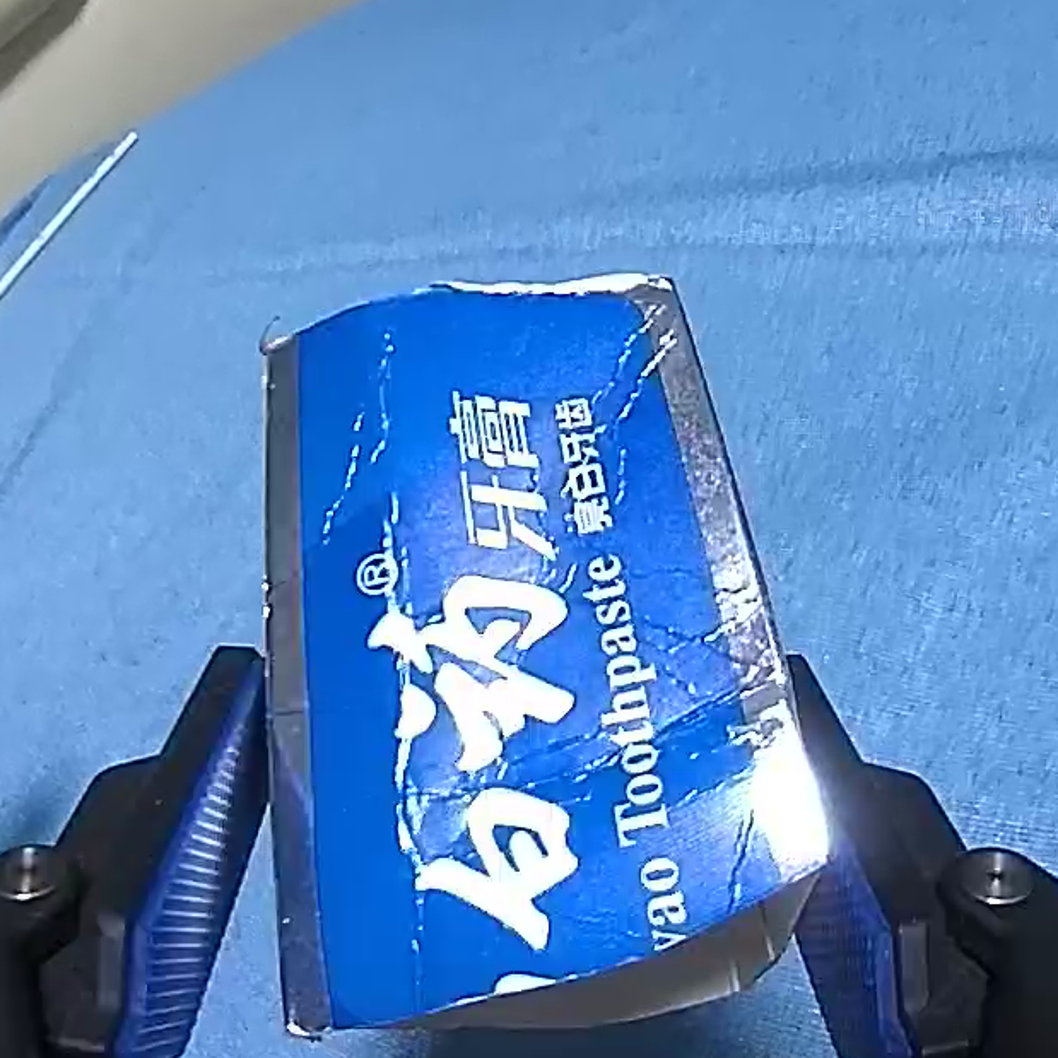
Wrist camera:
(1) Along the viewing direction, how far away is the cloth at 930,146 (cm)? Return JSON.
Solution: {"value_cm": 35.7}
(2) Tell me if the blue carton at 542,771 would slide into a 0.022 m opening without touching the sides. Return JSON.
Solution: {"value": false}
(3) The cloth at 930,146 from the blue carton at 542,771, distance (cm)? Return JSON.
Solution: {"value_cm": 33.0}
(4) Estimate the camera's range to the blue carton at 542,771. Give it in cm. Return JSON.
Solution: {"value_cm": 9.5}
